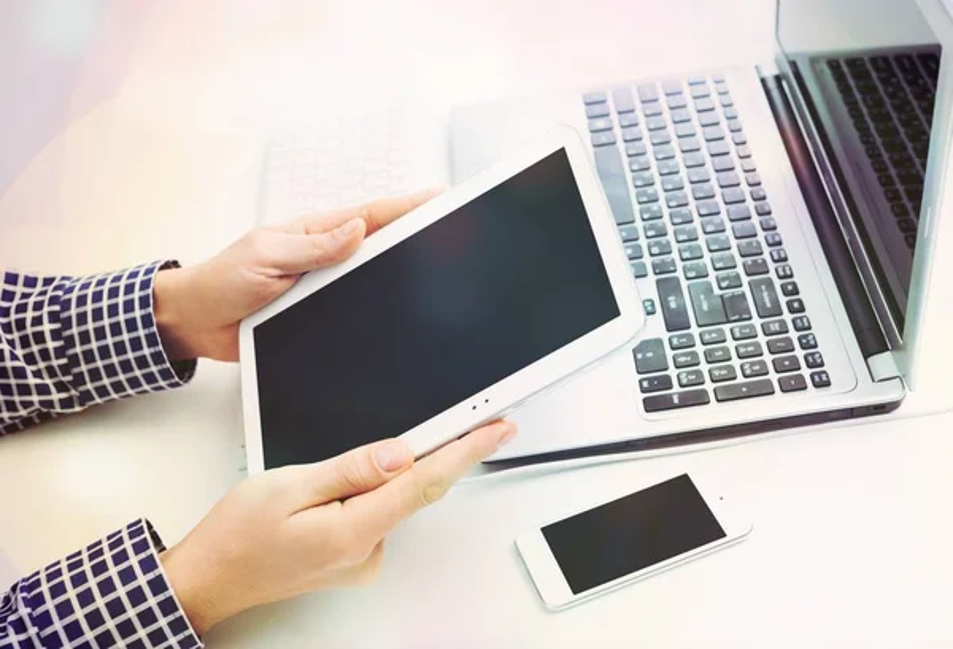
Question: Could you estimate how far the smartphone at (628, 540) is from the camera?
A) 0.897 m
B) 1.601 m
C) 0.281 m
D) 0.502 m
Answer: A

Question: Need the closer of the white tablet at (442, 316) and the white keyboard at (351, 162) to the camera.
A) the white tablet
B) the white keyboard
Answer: A

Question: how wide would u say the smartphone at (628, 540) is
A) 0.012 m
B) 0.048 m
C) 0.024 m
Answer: B

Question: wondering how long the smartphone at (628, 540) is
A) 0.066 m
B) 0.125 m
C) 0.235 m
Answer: B

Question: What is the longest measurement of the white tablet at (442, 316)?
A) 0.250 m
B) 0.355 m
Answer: A

